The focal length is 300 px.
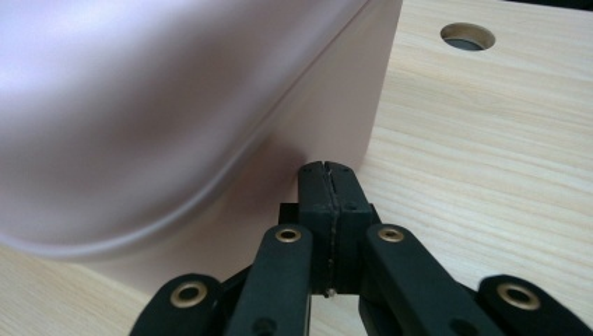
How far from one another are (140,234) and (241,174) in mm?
28

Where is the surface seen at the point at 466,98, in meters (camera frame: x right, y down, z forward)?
(0.137, -0.056, 0.241)

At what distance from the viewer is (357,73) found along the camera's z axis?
11.7 centimetres

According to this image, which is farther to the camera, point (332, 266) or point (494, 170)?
point (494, 170)

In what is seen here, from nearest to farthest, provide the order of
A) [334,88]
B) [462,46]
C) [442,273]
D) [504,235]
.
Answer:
[442,273]
[334,88]
[504,235]
[462,46]

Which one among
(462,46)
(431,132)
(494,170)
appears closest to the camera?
(494,170)

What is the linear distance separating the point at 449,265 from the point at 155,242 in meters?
0.155

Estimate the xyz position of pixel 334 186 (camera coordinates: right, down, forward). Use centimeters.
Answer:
(1.2, 0.5, 9.2)

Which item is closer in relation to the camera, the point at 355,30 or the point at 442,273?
the point at 442,273

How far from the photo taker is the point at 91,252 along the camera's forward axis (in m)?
0.070

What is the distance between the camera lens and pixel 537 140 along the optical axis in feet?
0.701

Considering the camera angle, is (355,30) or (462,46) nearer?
(355,30)

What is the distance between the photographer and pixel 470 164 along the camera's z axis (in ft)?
0.670

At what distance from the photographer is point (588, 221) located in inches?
6.96

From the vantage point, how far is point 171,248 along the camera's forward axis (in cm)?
7.7

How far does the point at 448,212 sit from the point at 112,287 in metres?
0.200

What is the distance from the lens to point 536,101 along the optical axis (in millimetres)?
236

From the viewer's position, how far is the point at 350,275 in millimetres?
82

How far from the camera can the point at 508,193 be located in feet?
0.624

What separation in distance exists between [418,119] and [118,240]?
0.217 m

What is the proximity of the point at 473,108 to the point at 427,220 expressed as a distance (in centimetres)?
11.1

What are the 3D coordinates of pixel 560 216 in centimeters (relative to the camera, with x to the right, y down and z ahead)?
(15.8, 2.8, 17.9)

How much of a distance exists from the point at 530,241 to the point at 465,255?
1.58 inches
